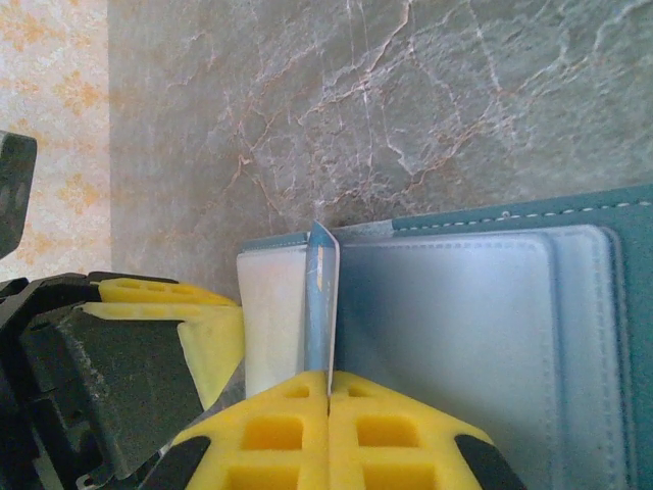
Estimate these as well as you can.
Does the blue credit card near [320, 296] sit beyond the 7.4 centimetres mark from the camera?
yep
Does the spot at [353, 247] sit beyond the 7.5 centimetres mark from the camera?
yep
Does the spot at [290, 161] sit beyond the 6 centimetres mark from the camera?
yep
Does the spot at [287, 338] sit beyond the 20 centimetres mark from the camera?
nope
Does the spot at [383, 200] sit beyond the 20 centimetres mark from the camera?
nope
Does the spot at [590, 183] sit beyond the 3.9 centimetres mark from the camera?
yep
